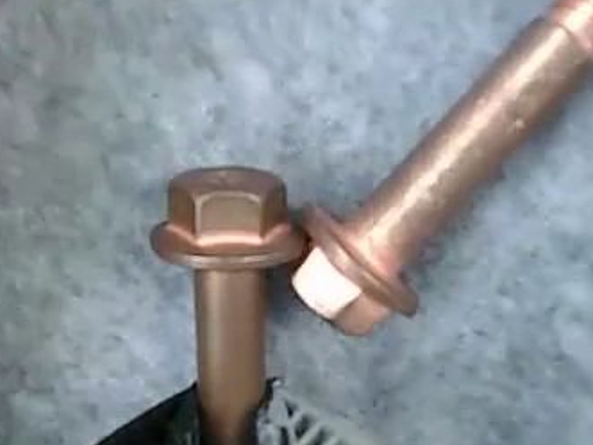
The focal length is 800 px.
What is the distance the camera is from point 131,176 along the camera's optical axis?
0.387 feet

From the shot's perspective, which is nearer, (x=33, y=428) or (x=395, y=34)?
(x=395, y=34)

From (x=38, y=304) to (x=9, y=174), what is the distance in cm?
2.1

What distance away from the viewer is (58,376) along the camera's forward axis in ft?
0.42

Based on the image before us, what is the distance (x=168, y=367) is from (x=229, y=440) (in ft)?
0.06

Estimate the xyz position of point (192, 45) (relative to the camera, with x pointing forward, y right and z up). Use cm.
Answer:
(11.2, -1.4, 2.4)

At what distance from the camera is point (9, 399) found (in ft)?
0.43

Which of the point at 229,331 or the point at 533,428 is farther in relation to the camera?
the point at 533,428

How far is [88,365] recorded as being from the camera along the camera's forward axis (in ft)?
0.42

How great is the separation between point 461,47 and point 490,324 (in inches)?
1.61

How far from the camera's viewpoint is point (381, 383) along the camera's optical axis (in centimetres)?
12.6

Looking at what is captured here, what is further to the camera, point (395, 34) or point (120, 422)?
point (120, 422)

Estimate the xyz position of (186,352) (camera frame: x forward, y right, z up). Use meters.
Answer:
(0.126, -0.017, -0.021)

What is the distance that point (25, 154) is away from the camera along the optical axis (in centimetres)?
11.8

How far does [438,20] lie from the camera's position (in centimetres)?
11.0

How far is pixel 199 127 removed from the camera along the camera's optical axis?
4.55 inches

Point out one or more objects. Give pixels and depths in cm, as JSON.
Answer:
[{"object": "short copper bolt", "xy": [225, 310], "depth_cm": 10.6}, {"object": "longer bolt", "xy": [526, 72], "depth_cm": 10.3}]
